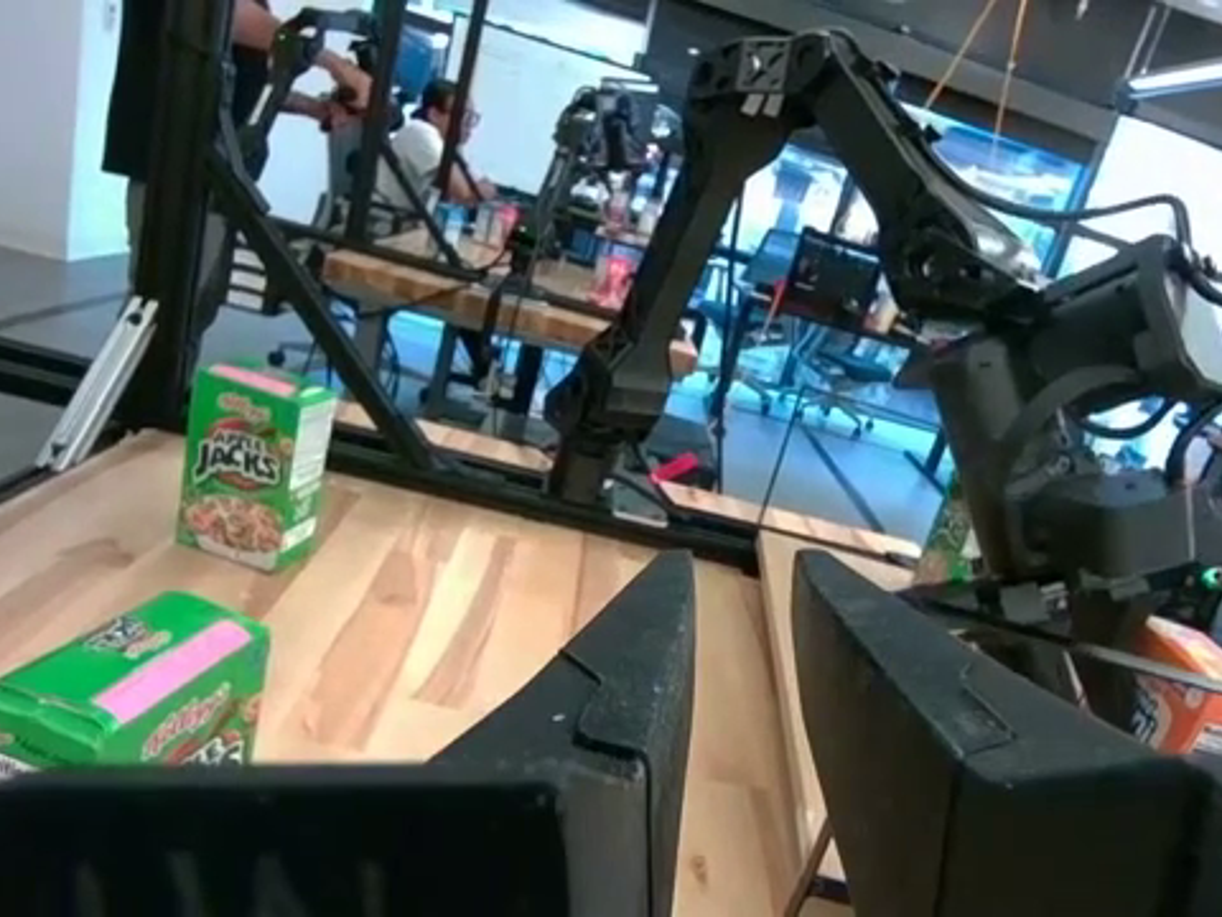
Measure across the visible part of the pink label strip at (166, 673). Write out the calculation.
True size ≈ 5.0 cm
Opposite edges: (109, 712), (239, 625)
Size in pixels = √((239 − 109)² + (712 − 625)²) = 156 px
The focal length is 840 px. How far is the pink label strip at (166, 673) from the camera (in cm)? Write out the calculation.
Distance = focal length × true size / size in pixels = 840 × 5.0 / 156 = 26.9 cm
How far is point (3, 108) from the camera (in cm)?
331.1
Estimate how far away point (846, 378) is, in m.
4.136
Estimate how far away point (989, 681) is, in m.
0.071
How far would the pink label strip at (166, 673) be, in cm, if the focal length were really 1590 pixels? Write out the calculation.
Distance = focal length × true size / size in pixels = 1590 × 5.0 / 156 = 51.0 cm
